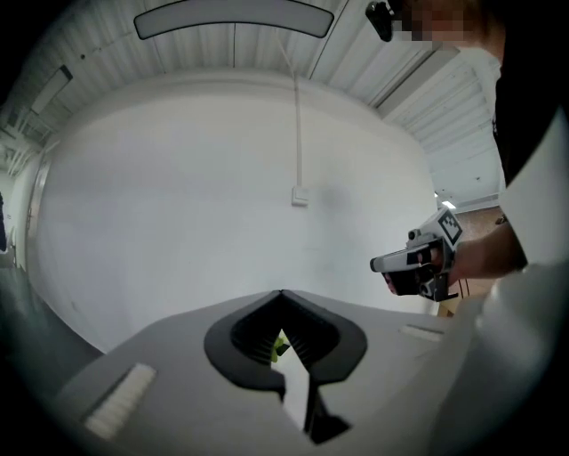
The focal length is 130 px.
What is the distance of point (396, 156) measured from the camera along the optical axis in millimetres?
1038

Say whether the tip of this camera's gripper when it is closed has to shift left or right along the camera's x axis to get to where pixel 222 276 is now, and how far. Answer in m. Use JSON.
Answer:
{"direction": "left", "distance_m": 0.297}

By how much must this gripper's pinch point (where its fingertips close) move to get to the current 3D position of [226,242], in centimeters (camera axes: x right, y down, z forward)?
(-28.1, 2.2, 49.1)

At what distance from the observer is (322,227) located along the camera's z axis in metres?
0.72

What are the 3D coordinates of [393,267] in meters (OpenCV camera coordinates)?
(0.168, 0.063, 0.169)

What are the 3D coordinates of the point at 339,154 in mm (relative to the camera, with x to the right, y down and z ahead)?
(379, -500, 826)

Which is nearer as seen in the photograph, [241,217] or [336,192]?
[241,217]

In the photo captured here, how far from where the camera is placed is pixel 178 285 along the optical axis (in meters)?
0.52

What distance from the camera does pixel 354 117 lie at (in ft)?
3.12

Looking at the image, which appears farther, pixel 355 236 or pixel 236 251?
pixel 355 236

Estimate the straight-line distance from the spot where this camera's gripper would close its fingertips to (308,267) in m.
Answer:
0.60

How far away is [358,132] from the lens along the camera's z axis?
92.7cm

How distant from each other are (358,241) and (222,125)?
1.11m

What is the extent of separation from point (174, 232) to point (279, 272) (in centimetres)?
55.4

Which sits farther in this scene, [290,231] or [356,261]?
[356,261]

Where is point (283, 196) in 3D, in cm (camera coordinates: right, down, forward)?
(-0.6, -15.9, 69.2)

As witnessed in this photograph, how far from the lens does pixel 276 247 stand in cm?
65.2

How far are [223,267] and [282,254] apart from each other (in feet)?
0.95

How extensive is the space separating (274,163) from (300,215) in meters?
0.33

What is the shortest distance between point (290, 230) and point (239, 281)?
13.95 inches

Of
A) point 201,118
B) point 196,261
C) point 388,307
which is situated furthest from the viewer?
point 388,307

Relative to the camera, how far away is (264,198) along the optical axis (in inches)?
26.26

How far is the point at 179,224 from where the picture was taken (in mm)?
555

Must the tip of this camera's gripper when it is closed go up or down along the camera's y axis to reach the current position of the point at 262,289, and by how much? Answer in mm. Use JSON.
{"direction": "down", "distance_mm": 249}

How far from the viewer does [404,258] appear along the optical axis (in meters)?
0.15

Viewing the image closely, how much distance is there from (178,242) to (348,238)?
0.92 metres

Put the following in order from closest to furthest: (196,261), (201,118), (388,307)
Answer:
(196,261)
(201,118)
(388,307)
